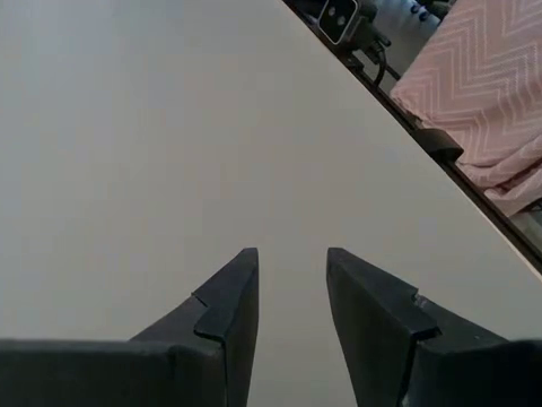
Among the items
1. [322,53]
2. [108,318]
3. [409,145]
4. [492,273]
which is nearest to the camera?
[108,318]

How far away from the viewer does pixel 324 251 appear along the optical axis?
19.6cm

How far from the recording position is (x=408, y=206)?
23.8 centimetres

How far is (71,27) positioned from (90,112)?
9.6 cm

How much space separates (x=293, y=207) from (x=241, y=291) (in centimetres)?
13.5

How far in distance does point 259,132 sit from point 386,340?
191mm

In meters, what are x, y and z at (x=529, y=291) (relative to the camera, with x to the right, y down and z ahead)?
(0.153, 0.052, 0.219)

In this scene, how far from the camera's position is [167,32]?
29.2 cm

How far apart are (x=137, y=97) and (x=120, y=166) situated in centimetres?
6.2

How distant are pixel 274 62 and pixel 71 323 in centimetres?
24.9

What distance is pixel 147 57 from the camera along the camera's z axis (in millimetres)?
264

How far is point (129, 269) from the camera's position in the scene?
0.522ft

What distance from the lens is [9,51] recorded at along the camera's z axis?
227mm

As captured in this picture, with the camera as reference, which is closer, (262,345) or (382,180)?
(262,345)

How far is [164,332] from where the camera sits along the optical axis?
60 millimetres

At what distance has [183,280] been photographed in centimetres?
16.3

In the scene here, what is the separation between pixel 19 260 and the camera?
0.15 metres

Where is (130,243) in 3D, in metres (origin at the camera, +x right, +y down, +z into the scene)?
(-0.065, 0.019, 0.167)

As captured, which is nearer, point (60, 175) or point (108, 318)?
point (108, 318)

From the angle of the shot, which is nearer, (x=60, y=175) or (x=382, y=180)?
(x=60, y=175)

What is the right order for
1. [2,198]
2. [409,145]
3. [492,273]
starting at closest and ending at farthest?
[2,198] → [492,273] → [409,145]

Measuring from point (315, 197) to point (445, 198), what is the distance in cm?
10.0

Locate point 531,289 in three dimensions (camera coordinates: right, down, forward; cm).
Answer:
(15.5, 5.1, 22.0)
